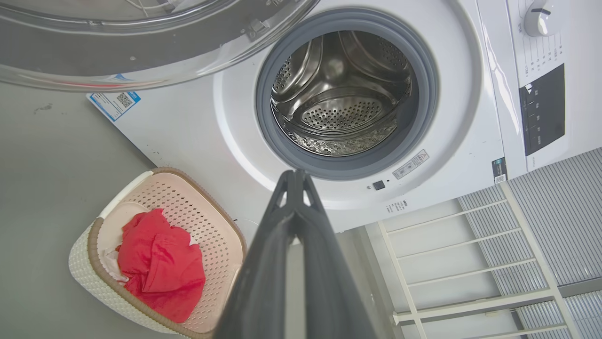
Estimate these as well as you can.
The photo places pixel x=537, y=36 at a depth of 0.342 meters.
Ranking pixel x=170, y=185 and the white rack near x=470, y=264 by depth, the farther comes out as the white rack near x=470, y=264.
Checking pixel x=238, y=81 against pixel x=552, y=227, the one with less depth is pixel x=238, y=81.
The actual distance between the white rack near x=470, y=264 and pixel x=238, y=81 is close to 1.781 meters.
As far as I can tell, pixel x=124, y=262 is 0.403 meters from the camera.
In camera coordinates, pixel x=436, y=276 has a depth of 1.560 meters.
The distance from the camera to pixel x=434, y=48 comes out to 0.375 meters.
